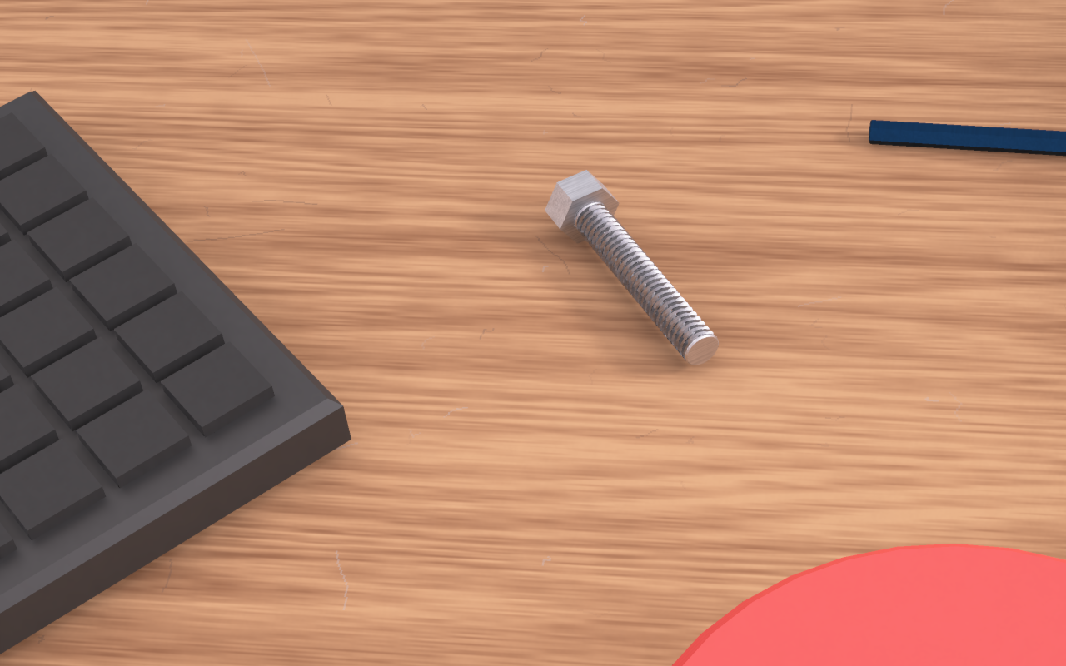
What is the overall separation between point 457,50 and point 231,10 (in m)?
0.061

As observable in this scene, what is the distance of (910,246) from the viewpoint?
455 mm

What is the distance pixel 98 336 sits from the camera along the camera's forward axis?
0.440m

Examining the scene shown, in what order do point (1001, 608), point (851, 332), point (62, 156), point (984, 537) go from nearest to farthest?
point (1001, 608), point (984, 537), point (851, 332), point (62, 156)

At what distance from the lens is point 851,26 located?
1.662 ft

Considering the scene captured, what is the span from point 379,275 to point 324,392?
4.8cm

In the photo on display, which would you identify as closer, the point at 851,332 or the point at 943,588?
the point at 943,588

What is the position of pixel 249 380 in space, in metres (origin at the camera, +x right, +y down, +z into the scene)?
(-0.055, 0.009, 0.424)

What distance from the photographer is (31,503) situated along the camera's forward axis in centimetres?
40.7

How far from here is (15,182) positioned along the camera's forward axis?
0.471 metres

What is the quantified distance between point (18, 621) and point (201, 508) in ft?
0.131

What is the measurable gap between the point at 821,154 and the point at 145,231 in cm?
14.7

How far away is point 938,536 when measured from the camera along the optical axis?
0.402 m

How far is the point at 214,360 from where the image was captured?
428 millimetres

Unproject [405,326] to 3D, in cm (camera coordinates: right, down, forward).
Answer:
(-2.6, -0.1, 45.3)

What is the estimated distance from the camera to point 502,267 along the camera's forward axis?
18.21 inches

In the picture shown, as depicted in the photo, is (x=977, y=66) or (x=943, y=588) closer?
(x=943, y=588)
